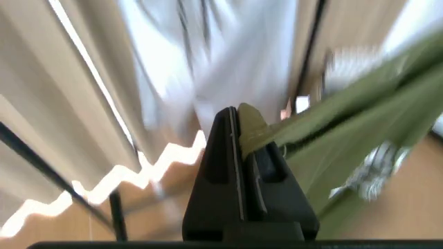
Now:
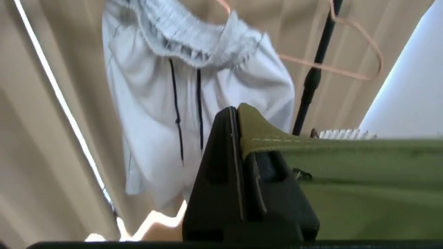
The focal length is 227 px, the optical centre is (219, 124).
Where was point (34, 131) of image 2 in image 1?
[45, 60]
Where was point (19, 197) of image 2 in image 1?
[45, 127]
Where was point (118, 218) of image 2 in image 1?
[139, 152]
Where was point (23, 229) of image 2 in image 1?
[55, 158]
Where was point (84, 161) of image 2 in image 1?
[98, 90]
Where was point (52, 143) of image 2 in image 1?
[64, 72]
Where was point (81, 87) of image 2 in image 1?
[81, 5]
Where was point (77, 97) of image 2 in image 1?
[79, 16]
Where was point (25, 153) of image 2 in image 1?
[41, 83]
